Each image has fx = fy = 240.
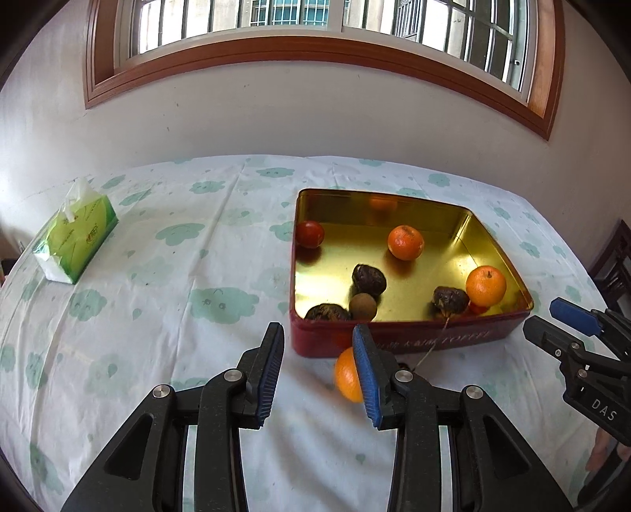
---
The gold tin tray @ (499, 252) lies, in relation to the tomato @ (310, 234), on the right side of it in the image.
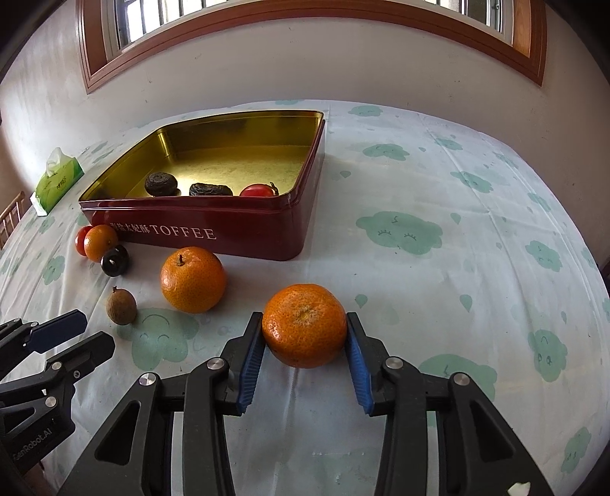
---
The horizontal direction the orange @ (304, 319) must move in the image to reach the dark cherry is left.
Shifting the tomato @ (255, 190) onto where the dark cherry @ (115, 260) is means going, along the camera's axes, 11.3 cm to the left, 5.3 cm down and 2.7 cm back.
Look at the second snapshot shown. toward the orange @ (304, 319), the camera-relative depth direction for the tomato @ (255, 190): closer
